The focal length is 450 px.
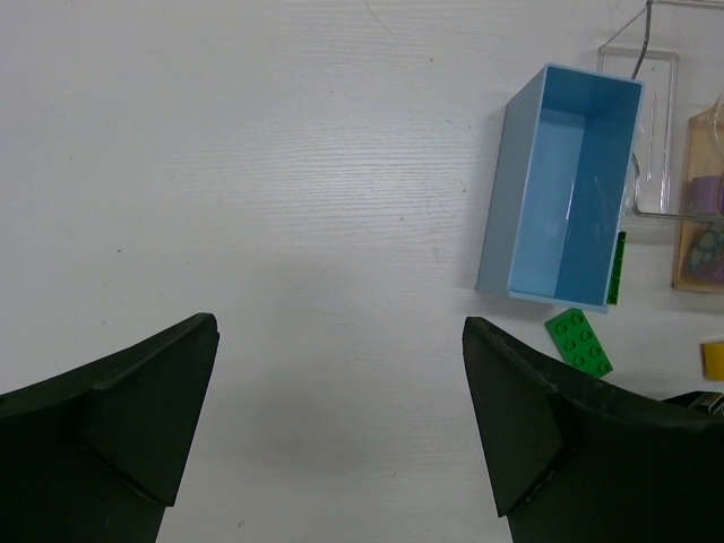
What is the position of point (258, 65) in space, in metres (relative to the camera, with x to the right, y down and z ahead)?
(-0.080, -0.177, 0.370)

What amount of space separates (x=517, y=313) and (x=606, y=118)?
0.172m

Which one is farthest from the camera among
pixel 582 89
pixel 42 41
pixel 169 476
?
pixel 42 41

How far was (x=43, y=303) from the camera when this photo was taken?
0.366 metres

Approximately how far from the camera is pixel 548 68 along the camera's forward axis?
31.2cm

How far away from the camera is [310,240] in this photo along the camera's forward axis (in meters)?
0.375

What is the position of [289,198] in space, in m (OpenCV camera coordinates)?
(-0.054, -0.065, 0.373)

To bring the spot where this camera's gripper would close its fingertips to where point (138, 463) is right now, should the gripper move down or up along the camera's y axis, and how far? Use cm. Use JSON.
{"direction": "down", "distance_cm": 2.5}

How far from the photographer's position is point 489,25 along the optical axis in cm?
37.9

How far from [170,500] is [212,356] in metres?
0.046

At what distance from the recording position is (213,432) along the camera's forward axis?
1.227 ft

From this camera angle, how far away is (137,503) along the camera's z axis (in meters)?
0.098

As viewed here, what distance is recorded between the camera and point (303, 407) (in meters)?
0.377

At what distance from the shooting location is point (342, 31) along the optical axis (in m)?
0.373

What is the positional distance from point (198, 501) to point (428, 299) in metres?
0.261

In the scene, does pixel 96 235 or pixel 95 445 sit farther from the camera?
pixel 96 235

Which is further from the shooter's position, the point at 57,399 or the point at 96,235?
the point at 96,235

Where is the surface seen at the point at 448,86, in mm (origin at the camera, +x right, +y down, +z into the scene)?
(81, -162, 378)

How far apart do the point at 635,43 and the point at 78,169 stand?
48.9cm

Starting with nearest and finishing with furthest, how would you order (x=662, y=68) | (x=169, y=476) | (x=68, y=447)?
(x=68, y=447)
(x=169, y=476)
(x=662, y=68)

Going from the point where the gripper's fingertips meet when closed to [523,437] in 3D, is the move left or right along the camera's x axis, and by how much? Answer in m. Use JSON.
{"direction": "right", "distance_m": 0.042}

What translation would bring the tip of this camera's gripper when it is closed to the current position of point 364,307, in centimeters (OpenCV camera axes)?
(1.5, 1.0, 22.9)

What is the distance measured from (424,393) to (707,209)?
0.926 ft

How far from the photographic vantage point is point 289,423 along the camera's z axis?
14.83 inches

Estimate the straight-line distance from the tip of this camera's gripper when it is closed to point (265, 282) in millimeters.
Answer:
235

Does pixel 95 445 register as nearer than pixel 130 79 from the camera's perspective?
Yes

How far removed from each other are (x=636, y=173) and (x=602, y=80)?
0.112 m
